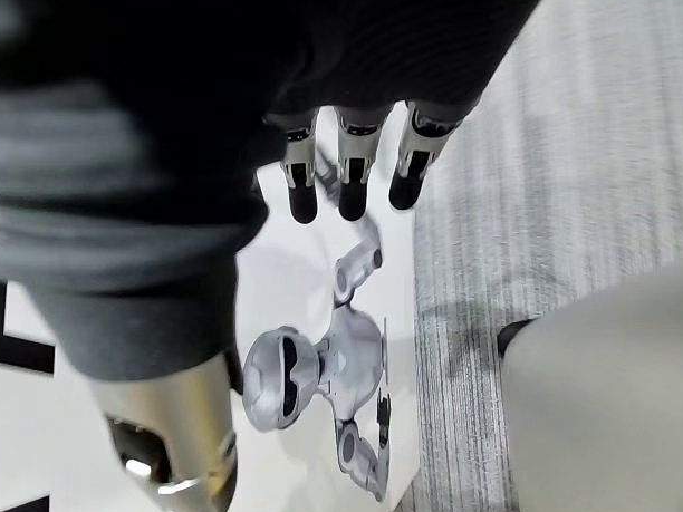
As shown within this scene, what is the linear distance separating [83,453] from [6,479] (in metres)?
0.03

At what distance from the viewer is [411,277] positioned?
1.901 ft

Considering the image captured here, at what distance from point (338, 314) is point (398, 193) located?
0.19m

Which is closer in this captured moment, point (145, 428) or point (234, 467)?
point (145, 428)

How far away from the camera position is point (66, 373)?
0.13 m

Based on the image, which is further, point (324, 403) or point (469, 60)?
point (324, 403)

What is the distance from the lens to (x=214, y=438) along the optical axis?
0.224ft

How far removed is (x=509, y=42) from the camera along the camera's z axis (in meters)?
0.06

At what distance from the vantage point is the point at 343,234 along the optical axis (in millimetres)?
347

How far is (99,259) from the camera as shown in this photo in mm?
45

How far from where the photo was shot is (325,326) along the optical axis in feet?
0.96

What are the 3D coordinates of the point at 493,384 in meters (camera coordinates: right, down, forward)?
(0.230, 0.194, 0.506)

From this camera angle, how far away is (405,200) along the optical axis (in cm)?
15.8

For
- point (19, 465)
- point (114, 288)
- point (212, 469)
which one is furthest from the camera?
point (19, 465)

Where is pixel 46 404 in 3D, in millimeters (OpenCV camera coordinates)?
(-110, 55, 119)

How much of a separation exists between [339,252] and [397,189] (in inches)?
7.26

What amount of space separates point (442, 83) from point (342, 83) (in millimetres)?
20

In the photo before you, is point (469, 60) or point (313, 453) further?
point (313, 453)

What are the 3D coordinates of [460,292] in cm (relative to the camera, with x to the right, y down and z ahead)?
(19.1, 6.0, 54.4)

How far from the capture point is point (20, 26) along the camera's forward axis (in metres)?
0.03

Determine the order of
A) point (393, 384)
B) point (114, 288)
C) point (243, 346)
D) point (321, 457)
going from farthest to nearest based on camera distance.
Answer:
point (393, 384) > point (321, 457) > point (243, 346) > point (114, 288)

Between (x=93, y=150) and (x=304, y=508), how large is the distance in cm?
28.5
